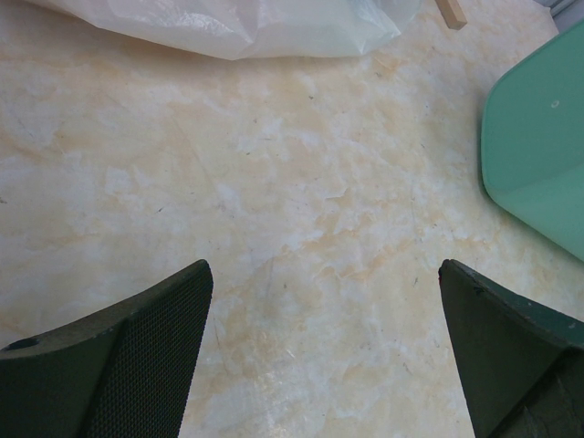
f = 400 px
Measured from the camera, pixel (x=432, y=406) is 28.5 cm away.
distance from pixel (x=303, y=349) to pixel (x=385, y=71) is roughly 29.1 cm
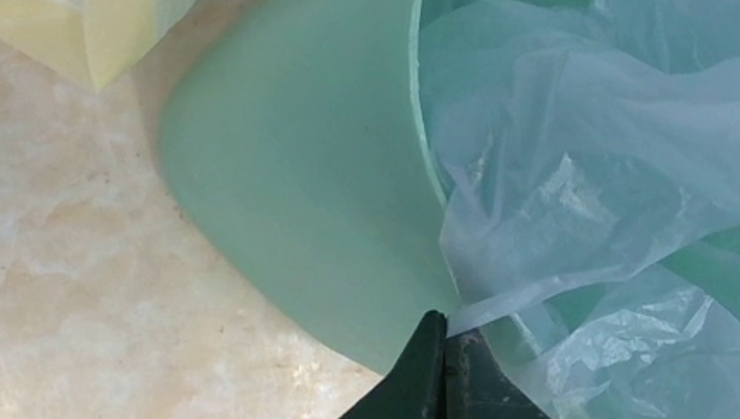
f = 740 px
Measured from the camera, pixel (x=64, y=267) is 34.7 cm away.
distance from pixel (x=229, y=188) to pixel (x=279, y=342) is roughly 13.9 cm
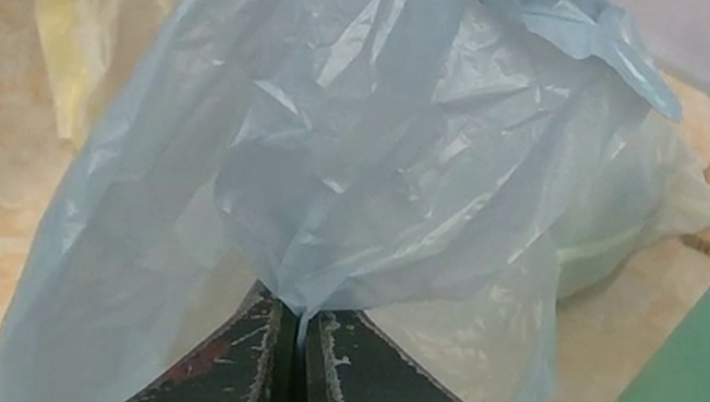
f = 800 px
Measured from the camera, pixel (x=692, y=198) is 57.3 cm away.
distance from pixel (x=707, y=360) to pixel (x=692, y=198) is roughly 25.6 cm
